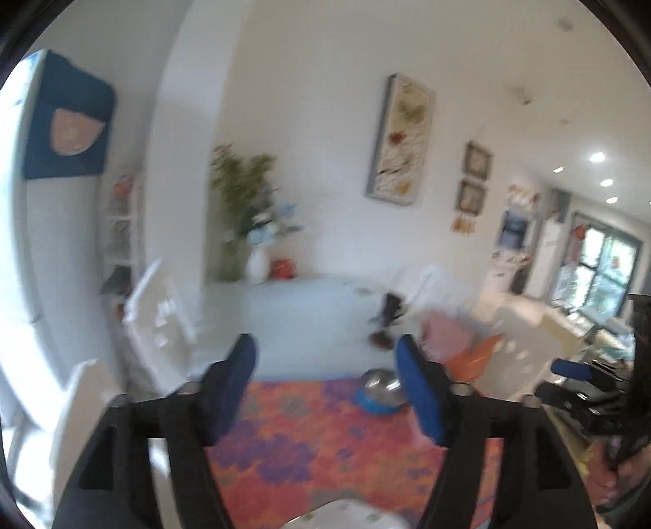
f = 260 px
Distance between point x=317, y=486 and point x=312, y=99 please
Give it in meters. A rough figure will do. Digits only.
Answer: 1.23
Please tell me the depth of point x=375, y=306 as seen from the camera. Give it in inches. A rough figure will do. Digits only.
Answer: 40
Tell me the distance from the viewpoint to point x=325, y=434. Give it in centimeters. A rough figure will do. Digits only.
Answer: 41
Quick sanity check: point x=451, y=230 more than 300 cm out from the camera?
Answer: No.
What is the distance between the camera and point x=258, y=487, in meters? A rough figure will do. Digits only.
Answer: 0.28
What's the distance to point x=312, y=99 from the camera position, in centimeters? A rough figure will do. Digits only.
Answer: 93
